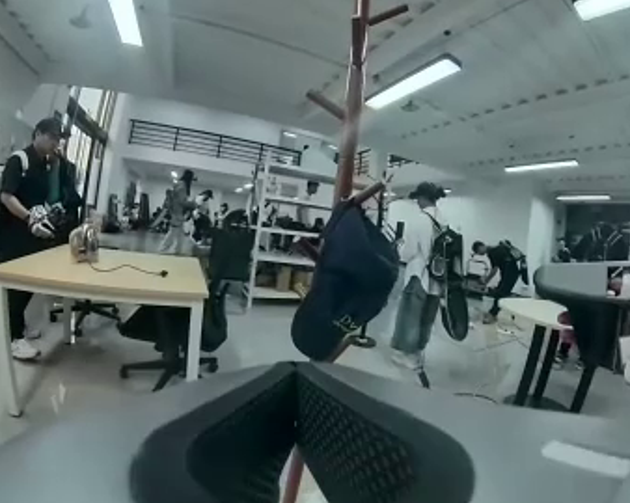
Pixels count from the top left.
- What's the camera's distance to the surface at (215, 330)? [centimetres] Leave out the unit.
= 147.8
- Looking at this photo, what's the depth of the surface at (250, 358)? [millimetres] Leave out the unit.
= 2118
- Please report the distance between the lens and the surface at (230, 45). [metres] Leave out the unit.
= 2.345
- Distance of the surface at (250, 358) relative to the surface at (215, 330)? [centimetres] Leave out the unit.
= 75.9
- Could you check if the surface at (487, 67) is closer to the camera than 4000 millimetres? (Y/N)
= Y
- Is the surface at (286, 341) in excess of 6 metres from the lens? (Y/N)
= N
